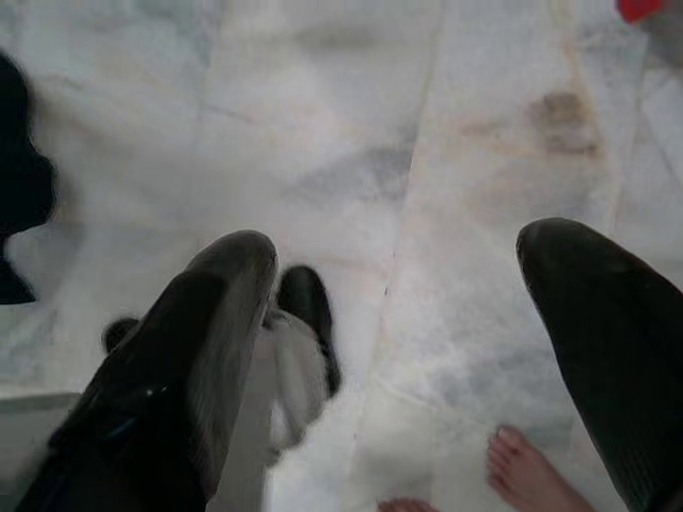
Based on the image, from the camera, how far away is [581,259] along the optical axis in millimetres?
80

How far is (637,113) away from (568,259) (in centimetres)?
74.6

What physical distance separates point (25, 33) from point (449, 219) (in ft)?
2.173

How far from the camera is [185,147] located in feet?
2.047

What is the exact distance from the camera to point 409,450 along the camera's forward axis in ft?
2.149

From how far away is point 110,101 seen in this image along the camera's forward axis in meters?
0.613

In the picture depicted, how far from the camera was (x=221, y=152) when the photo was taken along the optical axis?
62.7cm

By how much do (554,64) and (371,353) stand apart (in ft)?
1.708

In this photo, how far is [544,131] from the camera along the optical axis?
0.657 meters

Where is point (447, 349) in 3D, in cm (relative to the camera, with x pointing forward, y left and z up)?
(64.1, -15.7, -14.8)

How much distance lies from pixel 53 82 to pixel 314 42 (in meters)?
0.377

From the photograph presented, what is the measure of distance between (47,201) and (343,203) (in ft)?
1.365

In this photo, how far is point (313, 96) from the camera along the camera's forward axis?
627mm

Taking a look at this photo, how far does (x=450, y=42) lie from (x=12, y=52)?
0.630m

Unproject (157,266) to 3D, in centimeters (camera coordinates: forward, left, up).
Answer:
(62.9, 27.3, -2.4)

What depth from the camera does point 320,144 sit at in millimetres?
633

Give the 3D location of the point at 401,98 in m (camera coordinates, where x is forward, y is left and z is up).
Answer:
(0.637, -0.088, 0.226)

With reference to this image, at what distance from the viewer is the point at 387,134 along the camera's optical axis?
63.8 cm
